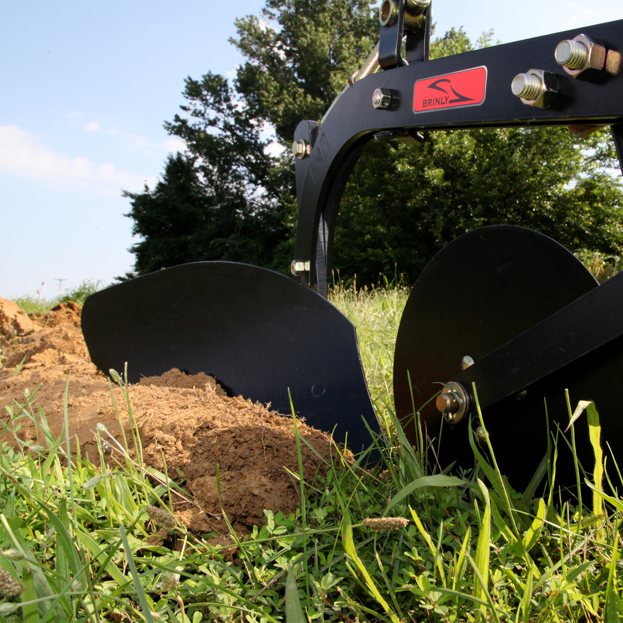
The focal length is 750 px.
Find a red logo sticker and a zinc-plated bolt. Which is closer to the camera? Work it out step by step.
Red logo sticker: at (450, 90), depth ≈ 58.3 cm
Zinc-plated bolt: at (580, 56), depth ≈ 48.8 cm
Depths: 48.8 < 58.3
Closer to the camera: zinc-plated bolt
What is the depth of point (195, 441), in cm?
63.6
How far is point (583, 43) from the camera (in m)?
0.489
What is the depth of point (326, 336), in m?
0.726
